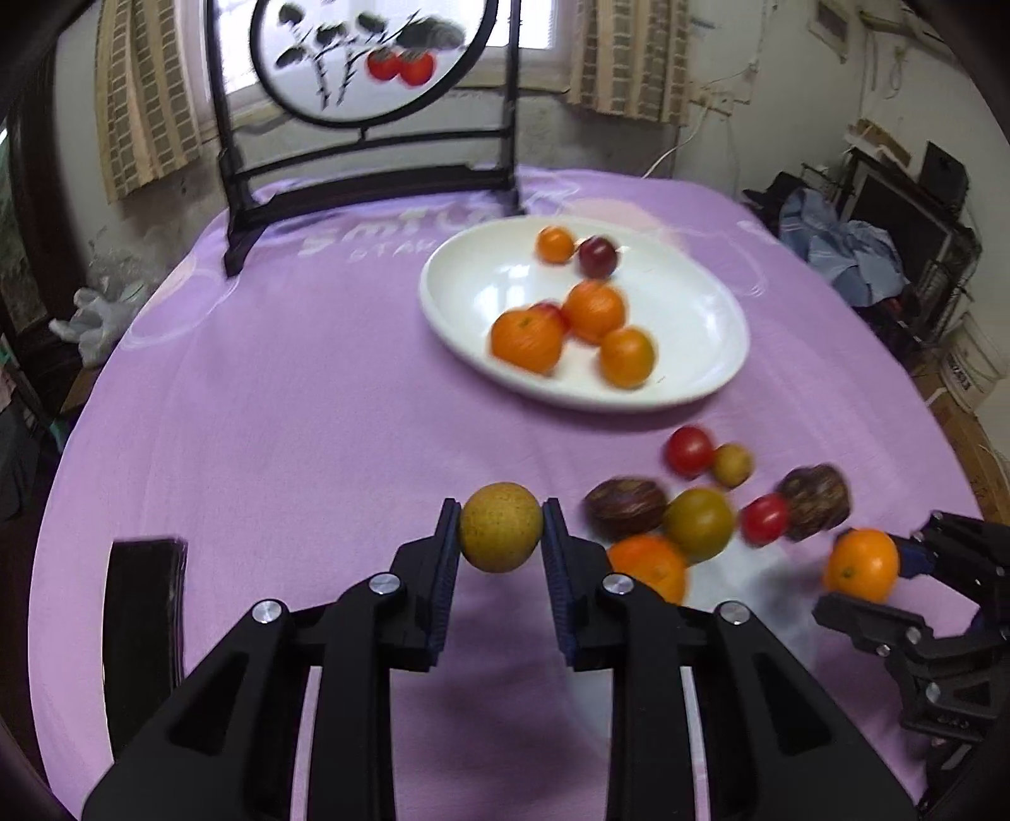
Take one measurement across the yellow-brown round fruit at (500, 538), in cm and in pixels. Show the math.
Actual size ≈ 2.8 cm
Edges: (500, 482), (500, 573)
Apparent size = 573 − 482 = 91 px
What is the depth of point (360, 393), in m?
0.240
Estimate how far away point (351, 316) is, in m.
0.288
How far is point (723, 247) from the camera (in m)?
0.400
